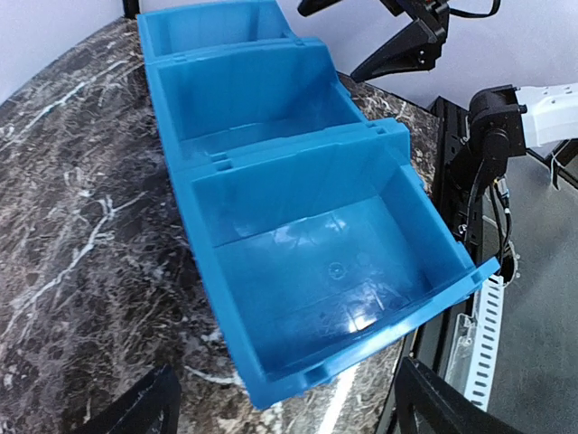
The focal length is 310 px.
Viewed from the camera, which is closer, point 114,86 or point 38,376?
point 38,376

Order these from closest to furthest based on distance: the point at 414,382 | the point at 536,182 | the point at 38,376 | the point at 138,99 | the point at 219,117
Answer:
the point at 414,382
the point at 38,376
the point at 219,117
the point at 138,99
the point at 536,182

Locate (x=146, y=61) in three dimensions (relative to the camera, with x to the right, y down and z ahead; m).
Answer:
(-0.136, -0.158, 0.265)

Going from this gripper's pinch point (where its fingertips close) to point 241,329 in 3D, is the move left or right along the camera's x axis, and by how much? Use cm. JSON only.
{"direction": "left", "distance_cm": 2.3}

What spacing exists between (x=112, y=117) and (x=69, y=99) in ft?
0.35

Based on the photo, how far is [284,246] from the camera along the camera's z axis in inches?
11.86

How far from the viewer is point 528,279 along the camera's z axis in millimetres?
326

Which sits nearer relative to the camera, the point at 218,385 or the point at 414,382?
the point at 414,382

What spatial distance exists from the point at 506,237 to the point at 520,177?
170 millimetres

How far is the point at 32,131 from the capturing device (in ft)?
1.12

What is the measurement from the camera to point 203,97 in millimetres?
318

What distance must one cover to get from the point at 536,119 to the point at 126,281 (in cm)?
45.0

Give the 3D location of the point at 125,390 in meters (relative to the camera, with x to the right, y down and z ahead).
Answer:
(-0.135, 0.148, 0.217)

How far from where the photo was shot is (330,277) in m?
0.29

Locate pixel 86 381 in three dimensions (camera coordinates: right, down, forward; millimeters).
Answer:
(-174, 145, 212)

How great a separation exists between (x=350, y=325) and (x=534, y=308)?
0.27 meters

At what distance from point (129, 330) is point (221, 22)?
0.41m

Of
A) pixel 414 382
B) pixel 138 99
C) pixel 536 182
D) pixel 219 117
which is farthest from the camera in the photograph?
pixel 536 182

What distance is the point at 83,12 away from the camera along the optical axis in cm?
46.7

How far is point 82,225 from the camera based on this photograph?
0.29 meters

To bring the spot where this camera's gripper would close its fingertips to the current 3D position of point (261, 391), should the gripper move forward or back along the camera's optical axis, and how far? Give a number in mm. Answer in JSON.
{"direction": "forward", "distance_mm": 46}

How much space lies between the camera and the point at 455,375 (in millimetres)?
255

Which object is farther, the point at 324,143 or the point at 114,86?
the point at 114,86

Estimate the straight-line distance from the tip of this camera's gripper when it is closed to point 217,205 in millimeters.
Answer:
160

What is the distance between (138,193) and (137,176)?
2.5 centimetres

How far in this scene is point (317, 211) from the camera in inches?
12.43

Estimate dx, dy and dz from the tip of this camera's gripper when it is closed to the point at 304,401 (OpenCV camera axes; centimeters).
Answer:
(1.8, 10.4, 14.3)
